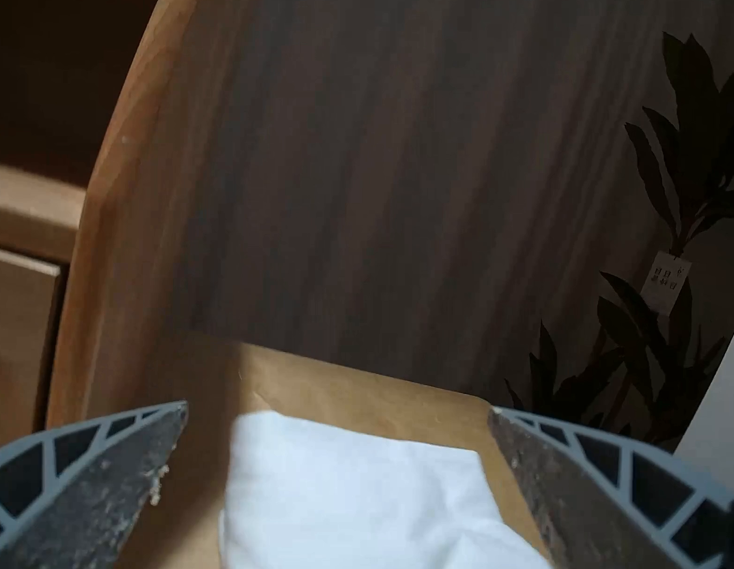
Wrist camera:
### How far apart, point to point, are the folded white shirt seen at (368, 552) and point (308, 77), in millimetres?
955 mm

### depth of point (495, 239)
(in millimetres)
1158 mm

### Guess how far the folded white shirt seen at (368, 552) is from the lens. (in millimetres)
214 mm

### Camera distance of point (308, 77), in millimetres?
961 mm

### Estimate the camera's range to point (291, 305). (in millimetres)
1083 mm

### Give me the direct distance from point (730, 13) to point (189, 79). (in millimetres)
1667 mm

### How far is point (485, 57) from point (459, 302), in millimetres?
596 mm

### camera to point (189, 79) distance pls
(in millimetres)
192 mm

